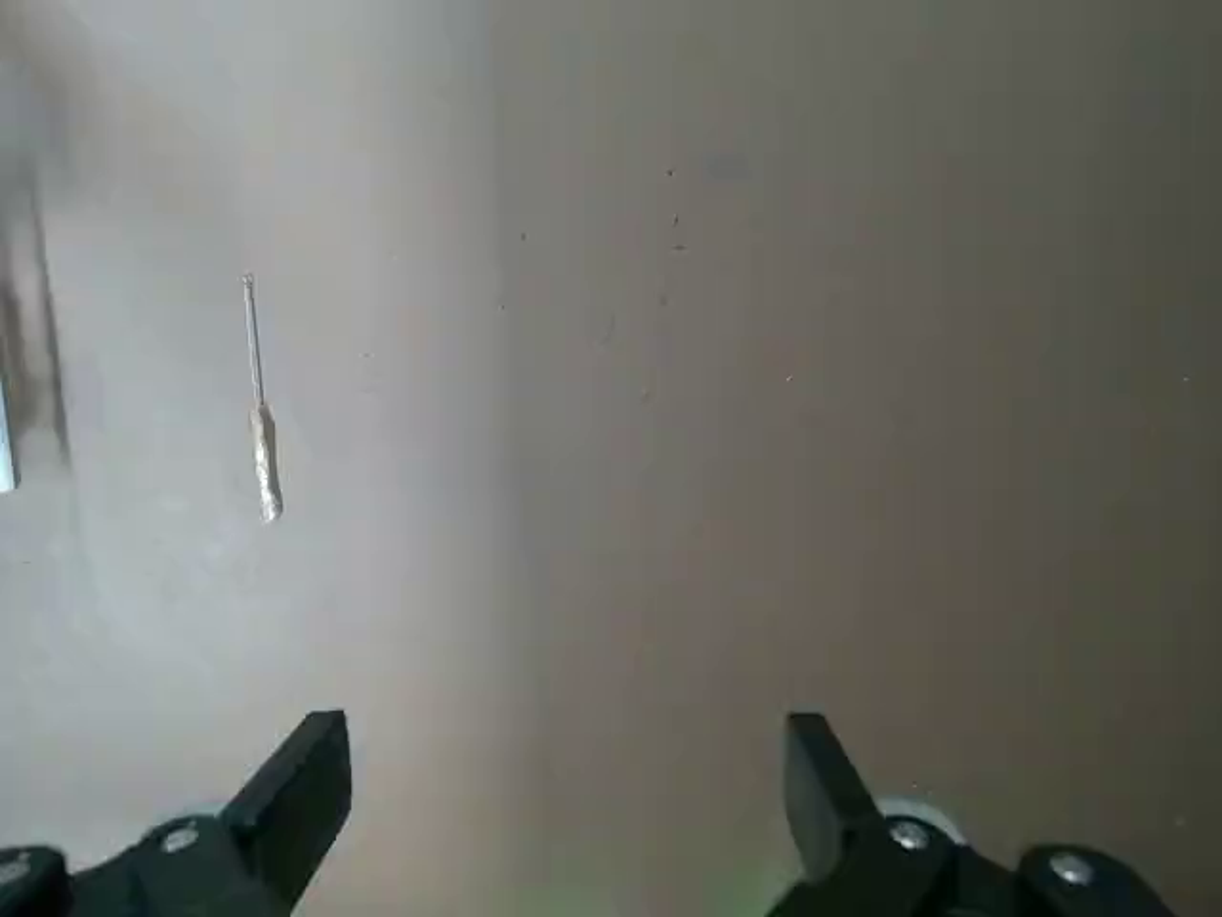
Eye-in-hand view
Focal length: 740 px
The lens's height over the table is 59.0 centimetres.
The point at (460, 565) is 0.0 centimetres above the table.
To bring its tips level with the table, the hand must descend 44.5 centimetres.
